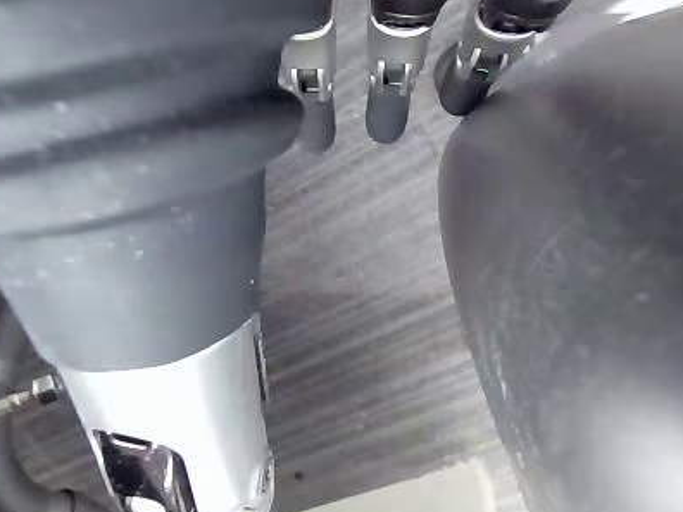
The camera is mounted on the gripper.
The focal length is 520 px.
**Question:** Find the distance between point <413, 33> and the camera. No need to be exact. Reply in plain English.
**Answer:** In this image, the depth of point <413, 33> is roughly 14 centimetres.

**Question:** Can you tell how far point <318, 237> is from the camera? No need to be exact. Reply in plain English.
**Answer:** Measured from the camera, point <318, 237> is 67 centimetres away.

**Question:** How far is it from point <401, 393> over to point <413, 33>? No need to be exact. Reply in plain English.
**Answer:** Point <401, 393> and point <413, 33> sit about 61 centimetres from each other.

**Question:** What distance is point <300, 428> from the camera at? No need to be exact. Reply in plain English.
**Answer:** Relative to the camera, point <300, 428> sits at a depth of 72 centimetres.

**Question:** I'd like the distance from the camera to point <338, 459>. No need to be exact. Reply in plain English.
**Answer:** Point <338, 459> has a depth from the camera of 72 centimetres.

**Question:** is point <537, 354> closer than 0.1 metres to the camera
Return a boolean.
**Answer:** true

